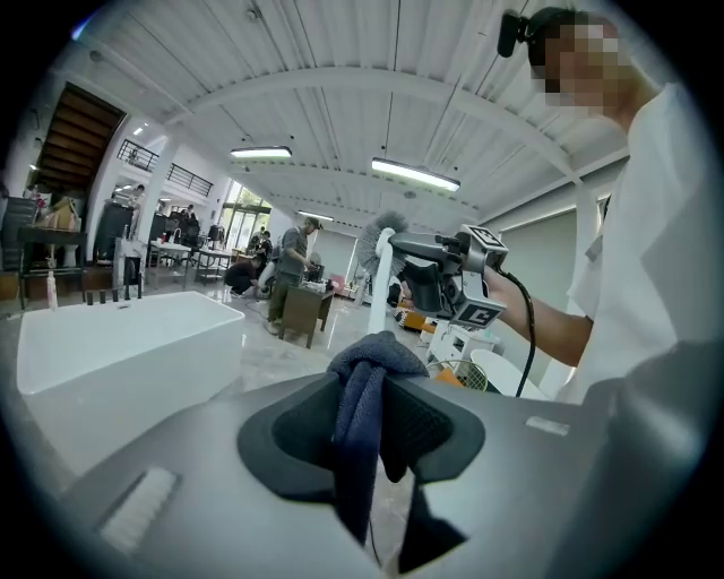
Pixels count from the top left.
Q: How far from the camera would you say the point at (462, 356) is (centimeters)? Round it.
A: Around 198 cm.
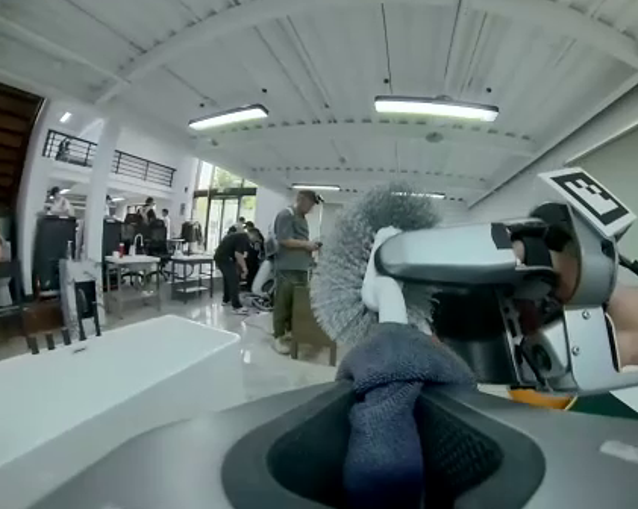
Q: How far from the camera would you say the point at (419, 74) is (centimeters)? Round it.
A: Around 179 cm.
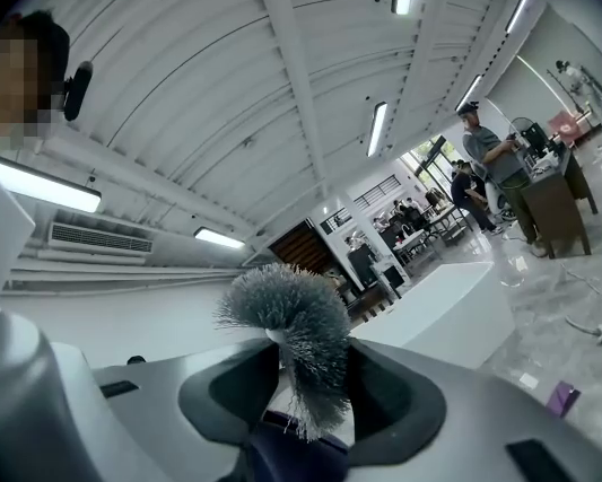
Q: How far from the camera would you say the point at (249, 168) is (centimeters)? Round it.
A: Around 220 cm.
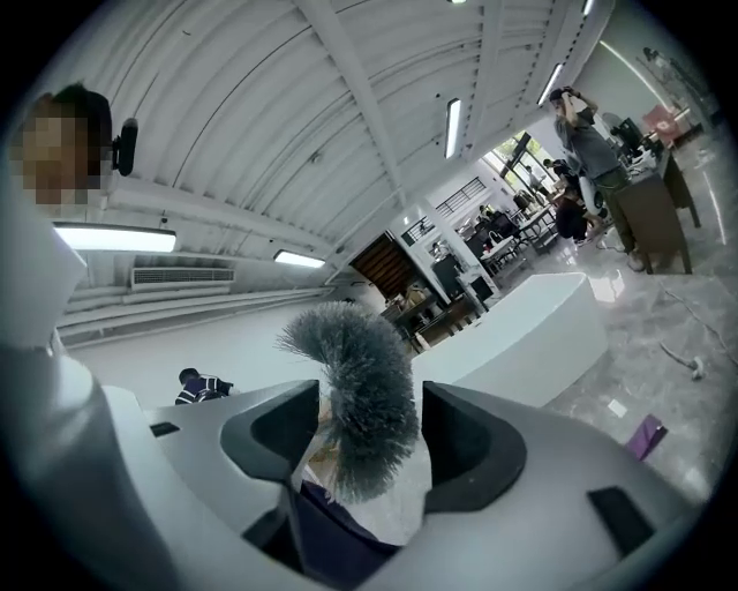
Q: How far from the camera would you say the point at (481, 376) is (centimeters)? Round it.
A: Around 80 cm.
